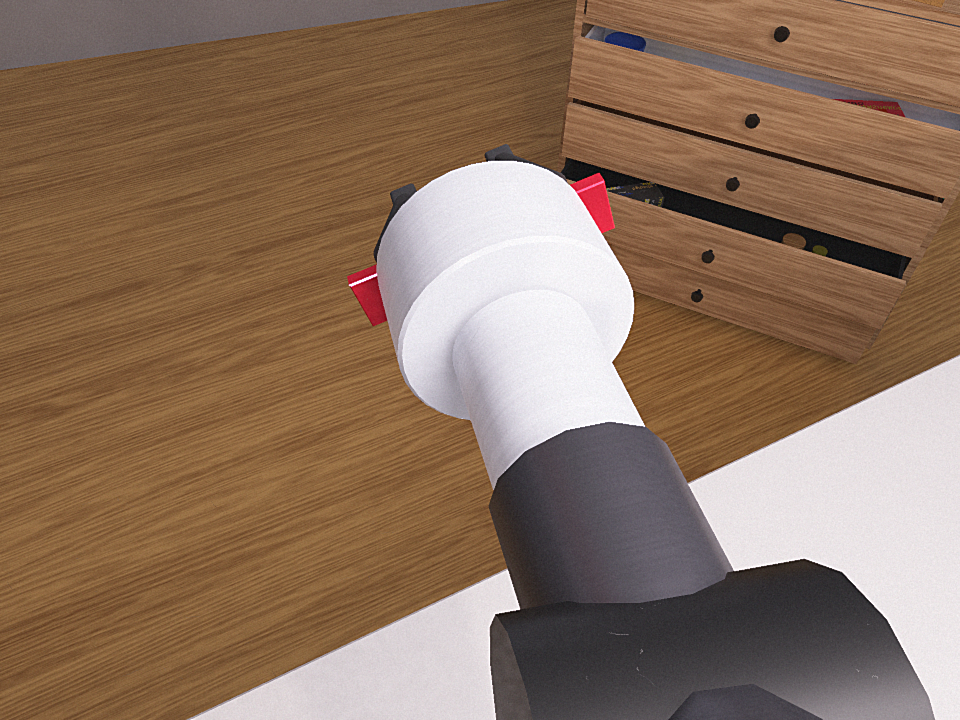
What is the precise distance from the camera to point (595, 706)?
0.483ft

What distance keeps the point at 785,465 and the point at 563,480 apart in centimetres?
47.5

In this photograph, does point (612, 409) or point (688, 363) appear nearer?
point (612, 409)

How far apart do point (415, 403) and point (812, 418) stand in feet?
2.789

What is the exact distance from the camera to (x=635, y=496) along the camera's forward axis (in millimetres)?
190

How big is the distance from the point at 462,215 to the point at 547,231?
0.027 metres

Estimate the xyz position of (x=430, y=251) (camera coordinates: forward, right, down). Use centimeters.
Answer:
(24.8, -1.5, -3.3)

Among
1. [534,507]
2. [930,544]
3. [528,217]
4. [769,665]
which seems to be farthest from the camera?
[930,544]

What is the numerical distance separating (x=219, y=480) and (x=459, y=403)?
145.4 centimetres

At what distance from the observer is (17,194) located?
86.47 inches

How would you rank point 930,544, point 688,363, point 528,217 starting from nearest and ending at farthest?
1. point 528,217
2. point 930,544
3. point 688,363

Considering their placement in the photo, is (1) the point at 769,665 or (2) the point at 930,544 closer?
(1) the point at 769,665

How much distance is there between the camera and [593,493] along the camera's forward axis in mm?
190

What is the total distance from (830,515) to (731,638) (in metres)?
0.483

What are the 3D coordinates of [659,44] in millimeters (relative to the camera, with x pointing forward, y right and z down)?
(1746, 380, -667)

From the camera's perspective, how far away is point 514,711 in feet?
0.549

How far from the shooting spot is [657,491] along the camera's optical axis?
19.3cm

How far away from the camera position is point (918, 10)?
1396mm

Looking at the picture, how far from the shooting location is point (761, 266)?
1737 millimetres

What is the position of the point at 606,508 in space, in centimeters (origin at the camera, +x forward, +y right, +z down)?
(18.7, 2.9, 3.4)

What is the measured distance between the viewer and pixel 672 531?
0.184m

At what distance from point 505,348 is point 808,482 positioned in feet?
1.490

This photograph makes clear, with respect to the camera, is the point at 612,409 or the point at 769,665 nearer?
the point at 769,665
